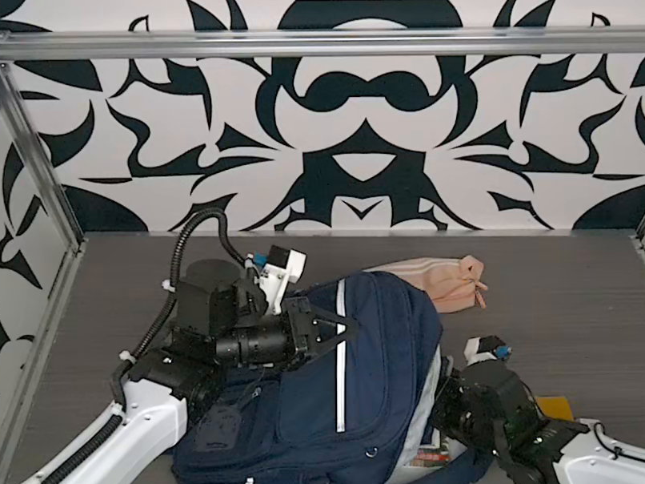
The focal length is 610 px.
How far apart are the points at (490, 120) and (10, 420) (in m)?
0.99
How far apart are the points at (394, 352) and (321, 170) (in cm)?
53.0
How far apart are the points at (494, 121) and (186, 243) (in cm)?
71.7
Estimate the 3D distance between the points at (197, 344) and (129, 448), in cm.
14.3
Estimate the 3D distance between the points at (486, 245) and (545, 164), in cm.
20.0
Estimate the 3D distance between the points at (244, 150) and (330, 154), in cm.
16.3
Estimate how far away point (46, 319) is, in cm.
118.1
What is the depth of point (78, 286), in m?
1.20
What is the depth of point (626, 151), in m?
1.15
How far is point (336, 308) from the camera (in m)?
0.78
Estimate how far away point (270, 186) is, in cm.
120.4
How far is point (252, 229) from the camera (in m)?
1.28
